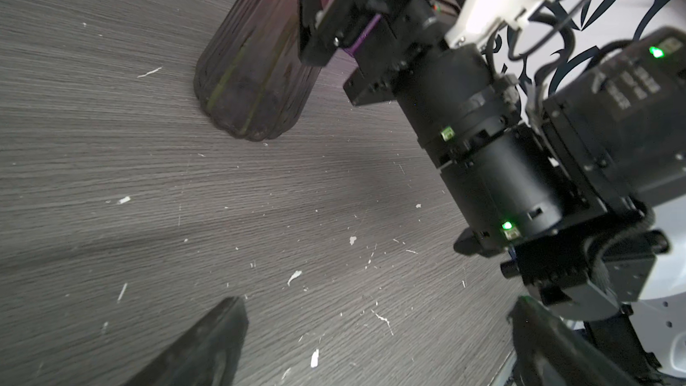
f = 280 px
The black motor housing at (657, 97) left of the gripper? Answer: Nope
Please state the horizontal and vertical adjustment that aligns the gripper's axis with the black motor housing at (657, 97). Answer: Right: 11.2 cm / up: 5.7 cm
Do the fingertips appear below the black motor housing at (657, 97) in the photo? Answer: Yep
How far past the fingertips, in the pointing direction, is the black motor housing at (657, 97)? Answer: Roughly 4.5 cm
